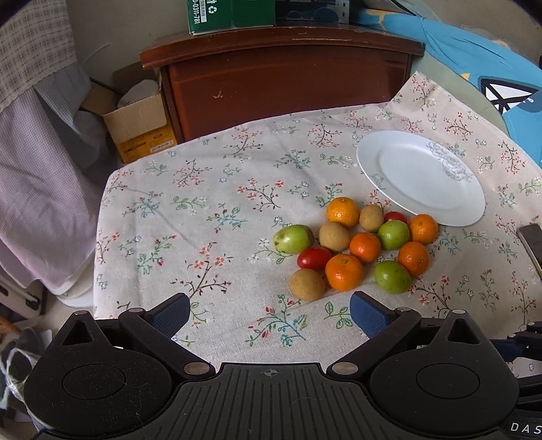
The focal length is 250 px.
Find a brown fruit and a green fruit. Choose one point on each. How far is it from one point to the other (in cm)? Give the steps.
Brown fruit: pixel (334, 237), depth ≈ 22.7 cm
Green fruit: pixel (392, 277), depth ≈ 19.4 cm
Offset in the image plane ≈ 5.6 cm
Depth offset = 22.7 - 19.4 = 3.3 cm
Total distance = sqrt(offset in the image plane^2 + depth offset^2) = sqrt(5.6^2 + 3.3^2) = 6.5 cm
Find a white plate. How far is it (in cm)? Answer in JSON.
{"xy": [413, 170], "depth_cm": 31.4}
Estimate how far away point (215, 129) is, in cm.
37.1
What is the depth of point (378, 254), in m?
0.22
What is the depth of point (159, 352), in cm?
6.6
